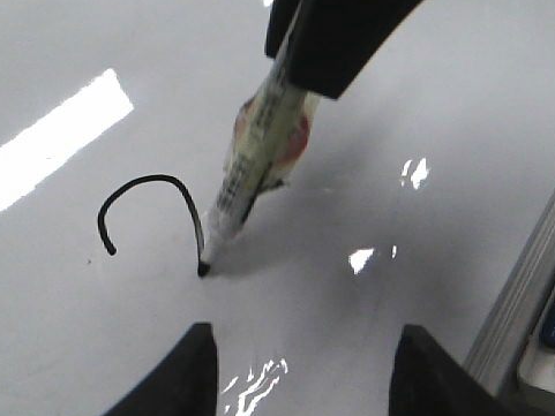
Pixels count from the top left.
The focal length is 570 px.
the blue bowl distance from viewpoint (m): Not in frame
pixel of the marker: x=239, y=174
